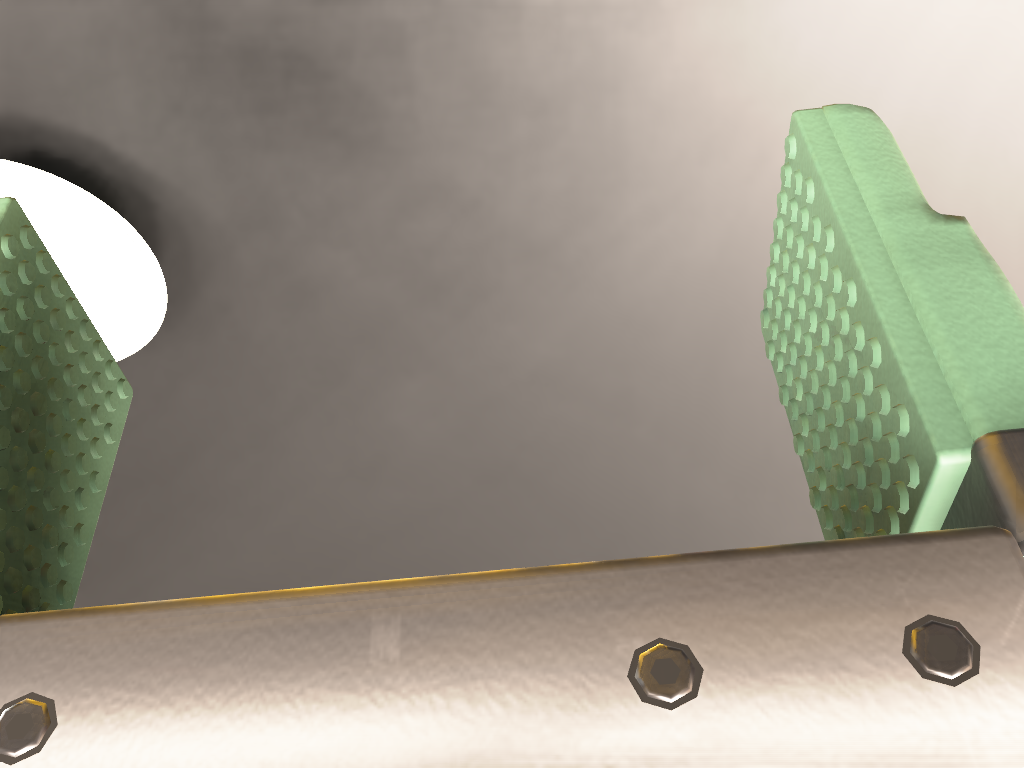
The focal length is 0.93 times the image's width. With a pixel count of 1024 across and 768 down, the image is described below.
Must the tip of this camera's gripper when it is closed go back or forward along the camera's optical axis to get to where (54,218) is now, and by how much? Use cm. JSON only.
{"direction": "forward", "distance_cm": 5.7}

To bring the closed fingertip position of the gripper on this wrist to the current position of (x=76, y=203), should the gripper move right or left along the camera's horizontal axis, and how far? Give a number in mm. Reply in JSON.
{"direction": "left", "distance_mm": 72}

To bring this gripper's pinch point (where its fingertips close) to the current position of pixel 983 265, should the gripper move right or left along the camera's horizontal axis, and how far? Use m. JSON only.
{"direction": "right", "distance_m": 0.058}

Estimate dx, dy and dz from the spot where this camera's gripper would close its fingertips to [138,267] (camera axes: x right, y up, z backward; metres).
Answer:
(-0.065, 0.008, -0.068)

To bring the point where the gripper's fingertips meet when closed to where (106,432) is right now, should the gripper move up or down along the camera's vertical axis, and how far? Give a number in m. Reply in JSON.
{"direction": "down", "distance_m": 0.023}

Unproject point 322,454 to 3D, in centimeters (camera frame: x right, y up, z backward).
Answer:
(-5.5, -2.0, -27.6)

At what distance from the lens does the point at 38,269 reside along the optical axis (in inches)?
4.78

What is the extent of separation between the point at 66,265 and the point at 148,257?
1.7 centimetres

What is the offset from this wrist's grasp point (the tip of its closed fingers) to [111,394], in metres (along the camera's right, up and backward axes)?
(-0.045, -0.017, -0.007)

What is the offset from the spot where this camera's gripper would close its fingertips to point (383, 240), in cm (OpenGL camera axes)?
(-1.7, 1.7, -8.7)

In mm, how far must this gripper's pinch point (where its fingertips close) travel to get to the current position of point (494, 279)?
98

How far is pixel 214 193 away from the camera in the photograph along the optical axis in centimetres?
20.5

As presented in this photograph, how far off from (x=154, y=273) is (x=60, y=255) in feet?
0.06

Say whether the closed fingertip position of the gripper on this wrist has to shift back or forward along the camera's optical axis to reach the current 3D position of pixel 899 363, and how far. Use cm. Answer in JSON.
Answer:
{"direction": "back", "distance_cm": 4.3}

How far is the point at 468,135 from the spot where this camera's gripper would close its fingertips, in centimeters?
7.6

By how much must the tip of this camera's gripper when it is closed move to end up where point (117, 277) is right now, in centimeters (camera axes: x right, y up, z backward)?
(-7.0, 0.6, -7.0)

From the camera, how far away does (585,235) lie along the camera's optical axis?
21.8cm

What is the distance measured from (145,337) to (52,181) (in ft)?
0.14

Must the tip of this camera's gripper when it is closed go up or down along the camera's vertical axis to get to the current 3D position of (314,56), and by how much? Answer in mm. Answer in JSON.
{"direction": "up", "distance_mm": 46}

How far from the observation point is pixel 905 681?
6.0cm
